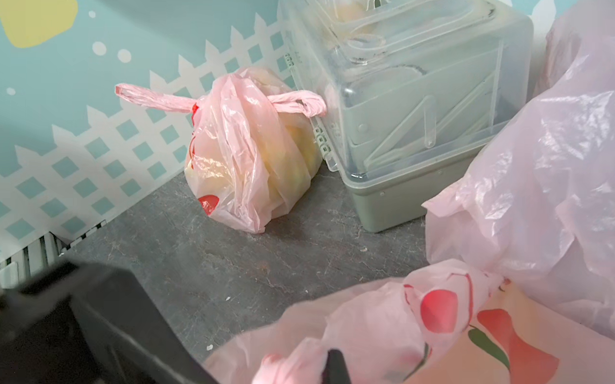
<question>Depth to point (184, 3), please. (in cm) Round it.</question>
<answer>Roughly 61 cm</answer>
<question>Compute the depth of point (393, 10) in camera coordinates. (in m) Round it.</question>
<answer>Roughly 0.38 m</answer>
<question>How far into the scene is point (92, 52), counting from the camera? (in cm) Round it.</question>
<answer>Roughly 56 cm</answer>
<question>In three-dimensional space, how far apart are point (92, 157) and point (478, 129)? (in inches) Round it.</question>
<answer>Roughly 26 in</answer>
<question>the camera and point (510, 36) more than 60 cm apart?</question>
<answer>No</answer>
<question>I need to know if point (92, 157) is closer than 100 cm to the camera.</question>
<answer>Yes</answer>
